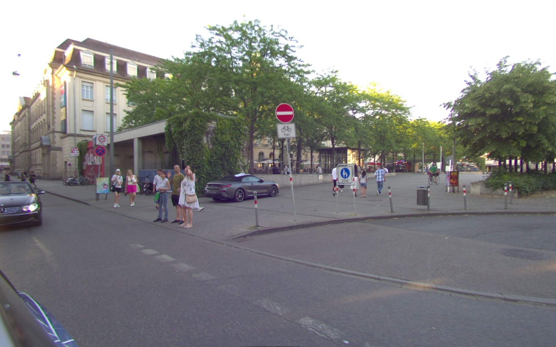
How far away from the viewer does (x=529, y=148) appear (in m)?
15.3

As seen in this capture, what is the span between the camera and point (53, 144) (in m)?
48.1

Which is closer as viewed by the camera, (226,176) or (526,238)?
(526,238)

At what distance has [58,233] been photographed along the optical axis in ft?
24.7

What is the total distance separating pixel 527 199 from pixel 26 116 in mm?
97473

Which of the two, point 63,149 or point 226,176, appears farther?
point 63,149

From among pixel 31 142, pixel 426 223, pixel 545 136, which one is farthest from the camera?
pixel 31 142

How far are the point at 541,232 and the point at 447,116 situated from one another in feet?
44.1

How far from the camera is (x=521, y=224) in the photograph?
8.32m

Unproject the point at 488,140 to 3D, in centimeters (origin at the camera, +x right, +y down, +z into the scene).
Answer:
(1111, -159, 1495)

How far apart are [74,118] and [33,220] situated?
148 ft

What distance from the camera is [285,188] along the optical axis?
900 inches

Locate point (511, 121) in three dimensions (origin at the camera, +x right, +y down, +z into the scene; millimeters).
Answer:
(12048, -2501, 14614)

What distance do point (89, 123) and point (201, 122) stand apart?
39.9 meters

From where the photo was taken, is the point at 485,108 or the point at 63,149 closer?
the point at 485,108

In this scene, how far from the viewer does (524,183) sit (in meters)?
14.0

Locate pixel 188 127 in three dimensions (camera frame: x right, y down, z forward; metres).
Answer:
(-5.05, -2.62, 17.23)

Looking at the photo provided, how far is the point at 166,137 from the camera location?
2288 cm

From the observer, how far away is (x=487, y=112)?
561 inches

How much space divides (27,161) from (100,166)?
58386mm

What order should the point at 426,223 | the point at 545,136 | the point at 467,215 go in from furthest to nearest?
1. the point at 545,136
2. the point at 467,215
3. the point at 426,223

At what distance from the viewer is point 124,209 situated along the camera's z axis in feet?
43.0

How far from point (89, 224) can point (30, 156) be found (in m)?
82.9
